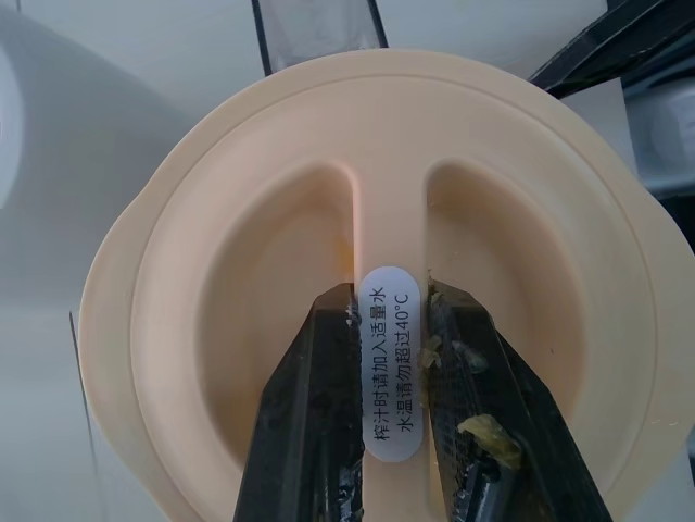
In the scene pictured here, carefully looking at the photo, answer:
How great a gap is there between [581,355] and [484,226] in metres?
0.037

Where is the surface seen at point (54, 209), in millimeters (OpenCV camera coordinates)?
(-96, -18, 142)

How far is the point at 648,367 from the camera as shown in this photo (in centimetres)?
9.3

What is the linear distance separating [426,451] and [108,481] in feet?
0.932

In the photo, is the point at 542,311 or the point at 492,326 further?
the point at 542,311

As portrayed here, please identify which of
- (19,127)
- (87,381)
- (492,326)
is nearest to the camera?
(492,326)

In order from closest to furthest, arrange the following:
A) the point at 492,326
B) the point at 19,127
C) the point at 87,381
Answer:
the point at 492,326 → the point at 87,381 → the point at 19,127

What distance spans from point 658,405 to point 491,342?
5.1cm

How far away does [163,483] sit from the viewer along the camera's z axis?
0.096 meters

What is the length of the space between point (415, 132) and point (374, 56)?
2.1cm

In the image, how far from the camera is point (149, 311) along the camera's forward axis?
3.88 inches

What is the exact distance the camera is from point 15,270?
0.148 meters

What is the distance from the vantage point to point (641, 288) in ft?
0.307

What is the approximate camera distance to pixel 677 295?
0.093 meters

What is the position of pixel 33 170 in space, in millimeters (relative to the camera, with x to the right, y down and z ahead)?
(-96, -28, 131)

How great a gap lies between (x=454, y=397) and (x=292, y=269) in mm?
59

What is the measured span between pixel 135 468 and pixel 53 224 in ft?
0.305

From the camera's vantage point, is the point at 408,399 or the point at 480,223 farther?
the point at 480,223

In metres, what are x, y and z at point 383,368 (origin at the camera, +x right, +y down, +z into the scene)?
(0.008, 0.022, 0.088)

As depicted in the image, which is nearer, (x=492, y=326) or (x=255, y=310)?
(x=492, y=326)

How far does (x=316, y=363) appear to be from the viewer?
6.8cm

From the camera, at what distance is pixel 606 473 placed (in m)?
0.092

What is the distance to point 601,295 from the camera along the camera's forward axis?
9.5cm
